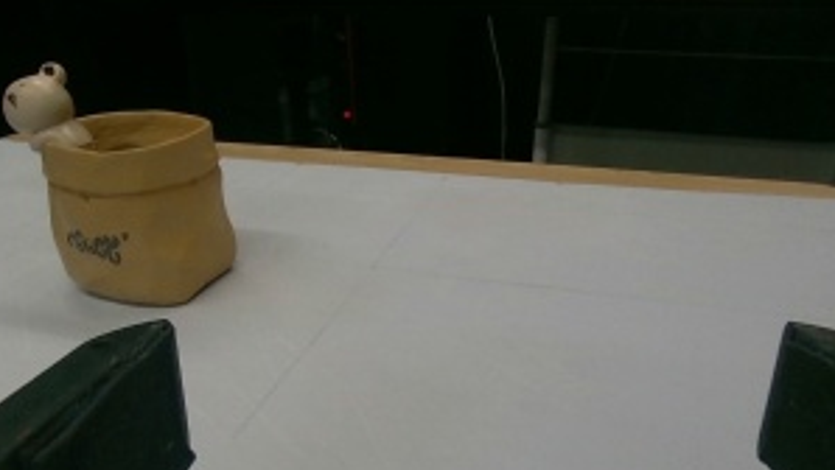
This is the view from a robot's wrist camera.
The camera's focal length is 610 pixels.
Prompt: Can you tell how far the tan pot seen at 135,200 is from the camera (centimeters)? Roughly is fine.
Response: 26 centimeters, roughly.

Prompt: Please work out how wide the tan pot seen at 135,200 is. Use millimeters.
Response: About 79 millimeters across.

